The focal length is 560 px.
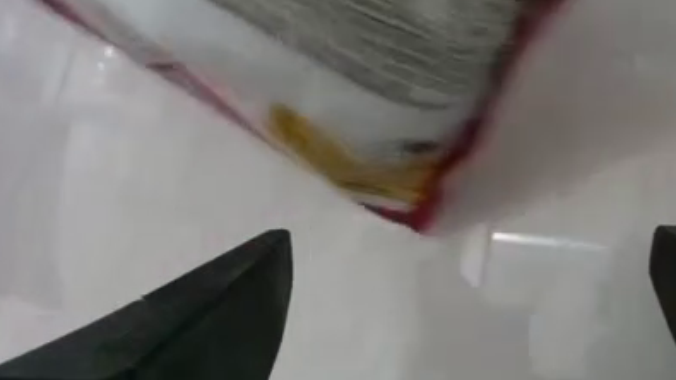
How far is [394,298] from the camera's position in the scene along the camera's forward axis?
5.53 inches

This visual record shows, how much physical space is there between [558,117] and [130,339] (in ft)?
0.34

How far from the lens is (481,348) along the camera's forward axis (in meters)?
0.13

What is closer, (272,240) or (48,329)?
(272,240)

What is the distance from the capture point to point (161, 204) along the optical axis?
0.597 ft

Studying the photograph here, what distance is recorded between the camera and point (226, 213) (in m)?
0.17

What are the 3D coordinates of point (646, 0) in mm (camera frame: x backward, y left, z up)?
(-123, -74, 46)

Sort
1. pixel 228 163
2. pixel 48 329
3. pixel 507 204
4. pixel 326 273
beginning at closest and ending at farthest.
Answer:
pixel 507 204
pixel 326 273
pixel 228 163
pixel 48 329

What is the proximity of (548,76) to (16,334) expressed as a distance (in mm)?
186

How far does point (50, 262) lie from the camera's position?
19.9 centimetres

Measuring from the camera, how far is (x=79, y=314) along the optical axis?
0.619 ft

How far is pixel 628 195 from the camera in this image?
0.386ft

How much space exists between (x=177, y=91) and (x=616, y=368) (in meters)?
0.15

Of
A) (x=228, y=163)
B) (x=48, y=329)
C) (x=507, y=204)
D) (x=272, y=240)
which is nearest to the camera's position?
(x=272, y=240)

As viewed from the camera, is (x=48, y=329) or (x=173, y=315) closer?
(x=173, y=315)

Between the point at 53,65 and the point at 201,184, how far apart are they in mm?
88

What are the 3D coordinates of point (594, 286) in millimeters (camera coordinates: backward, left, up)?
(-118, -57, -22)

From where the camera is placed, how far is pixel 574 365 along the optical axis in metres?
0.12

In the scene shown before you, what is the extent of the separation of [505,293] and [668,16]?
3.02 inches

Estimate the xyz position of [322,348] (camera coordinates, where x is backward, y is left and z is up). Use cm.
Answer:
(-14.7, 0.3, -4.1)

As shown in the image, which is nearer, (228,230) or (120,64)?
(228,230)

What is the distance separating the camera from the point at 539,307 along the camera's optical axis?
0.404 ft
